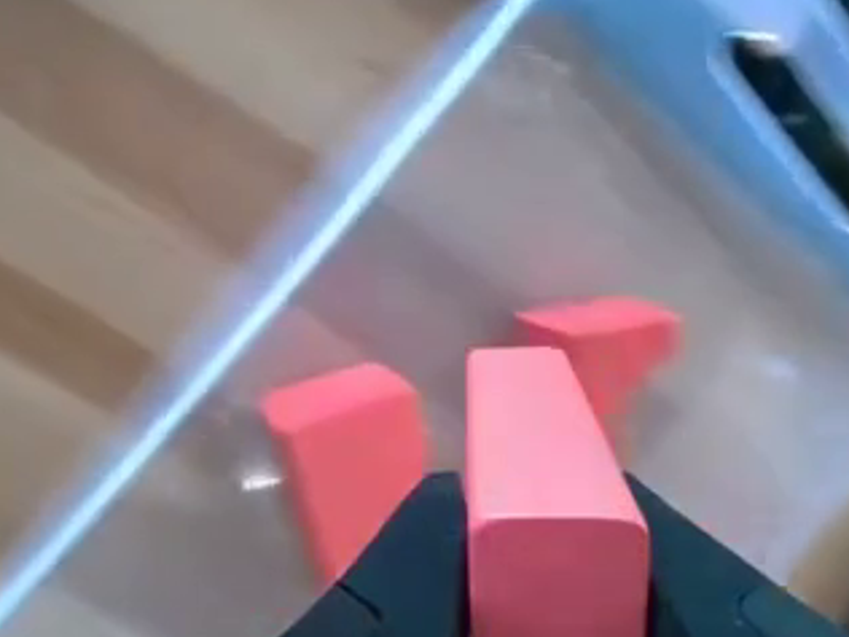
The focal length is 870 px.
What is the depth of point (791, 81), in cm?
17.7
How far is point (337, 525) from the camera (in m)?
0.190
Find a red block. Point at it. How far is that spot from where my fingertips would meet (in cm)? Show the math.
Where the fingertips would meet: pixel (520, 510), depth ~ 10.9 cm
Red block: pixel (554, 546), depth ~ 7.6 cm
Ahead = object depth - fingertip depth = 7.6 - 10.9 = -3.3 cm
Right of the fingertips ~ 0.0 cm
Down from the fingertips ~ -0.2 cm
Distance = sqrt(ahead**2 + right**2 + down**2) = sqrt((-3.3)**2 + 0.0**2 + (-0.2)**2) = 3.3 cm
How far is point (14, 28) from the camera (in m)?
0.182
